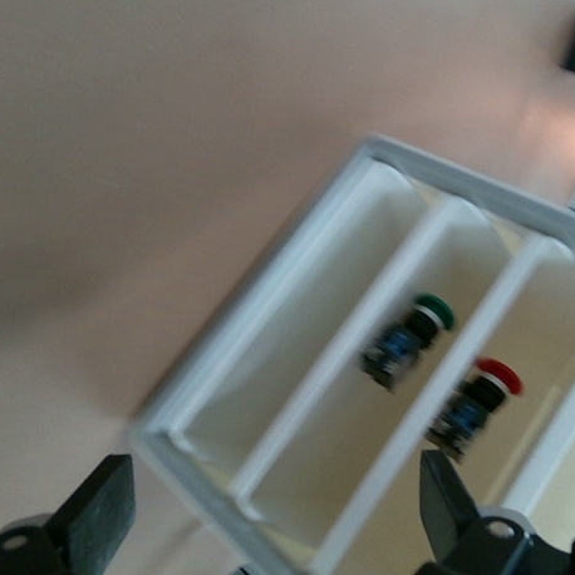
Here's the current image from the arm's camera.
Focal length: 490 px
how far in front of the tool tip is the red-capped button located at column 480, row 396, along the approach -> 19.6 centimeters
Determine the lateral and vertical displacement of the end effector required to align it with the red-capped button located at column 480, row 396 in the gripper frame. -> right 13.7 centimeters, then down 4.3 centimeters
